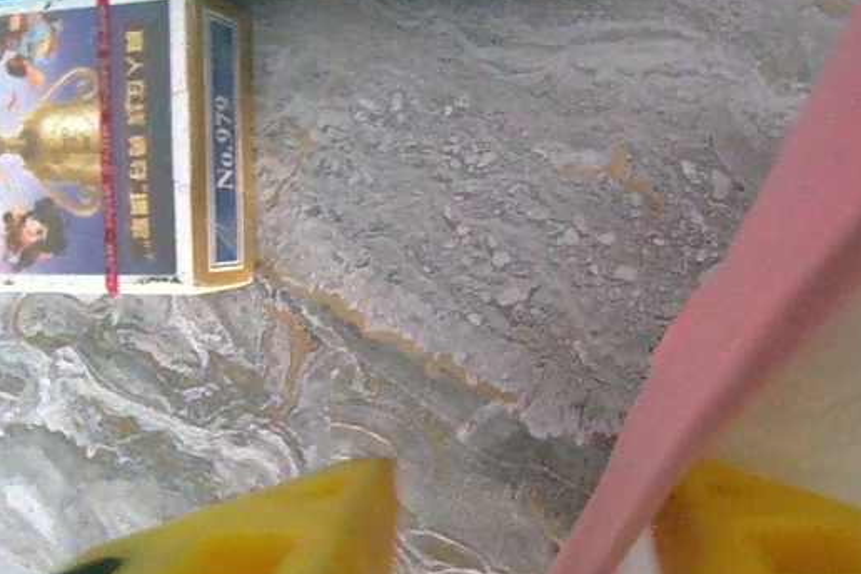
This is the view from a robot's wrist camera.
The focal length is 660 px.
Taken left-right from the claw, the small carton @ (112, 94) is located 8 centimeters left.
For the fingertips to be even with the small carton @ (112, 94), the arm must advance 6 centimeters.
